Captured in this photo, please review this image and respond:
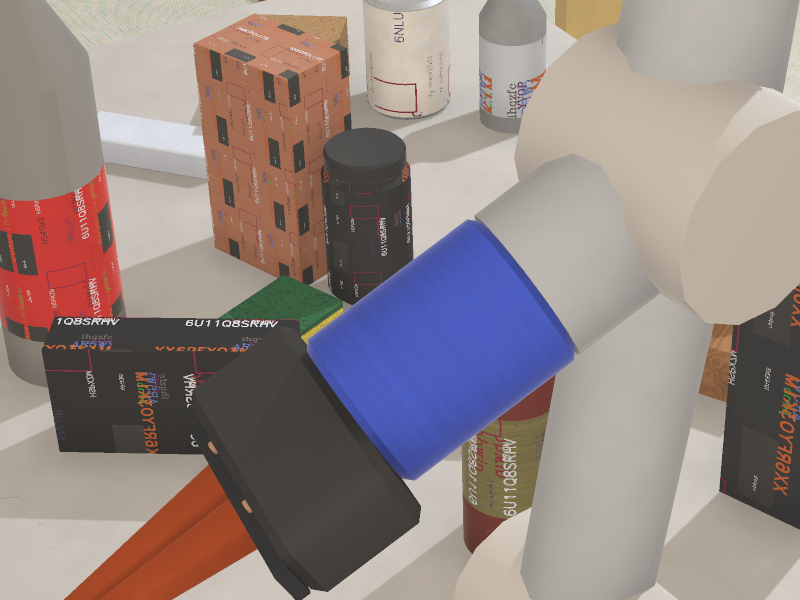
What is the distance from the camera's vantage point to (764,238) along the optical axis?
2.119 ft

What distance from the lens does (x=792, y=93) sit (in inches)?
135.16

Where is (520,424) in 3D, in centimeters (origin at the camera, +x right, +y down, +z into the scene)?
(7.0, 7.2, 106.7)

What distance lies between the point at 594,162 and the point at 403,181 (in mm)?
673

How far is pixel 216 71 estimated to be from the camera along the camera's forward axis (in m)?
1.337

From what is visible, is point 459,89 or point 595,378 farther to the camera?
point 459,89

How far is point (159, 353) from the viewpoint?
3.887ft

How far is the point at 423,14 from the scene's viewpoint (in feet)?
5.067

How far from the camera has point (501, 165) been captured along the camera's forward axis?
153.3 cm

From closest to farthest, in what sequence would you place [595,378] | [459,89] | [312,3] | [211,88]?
1. [595,378]
2. [211,88]
3. [459,89]
4. [312,3]

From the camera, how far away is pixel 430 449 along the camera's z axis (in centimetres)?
65.0

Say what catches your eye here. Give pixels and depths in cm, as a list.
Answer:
- jar (365, 210): 131.2 cm
- block (152, 144): 153.5 cm

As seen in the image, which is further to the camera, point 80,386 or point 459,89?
point 459,89

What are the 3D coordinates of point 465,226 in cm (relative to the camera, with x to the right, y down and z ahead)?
(2.4, -2.6, 66.0)

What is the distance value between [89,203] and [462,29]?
23.92 inches

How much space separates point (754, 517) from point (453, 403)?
567 mm

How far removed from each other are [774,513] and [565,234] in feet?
1.868

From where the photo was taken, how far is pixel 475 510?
1.118 meters
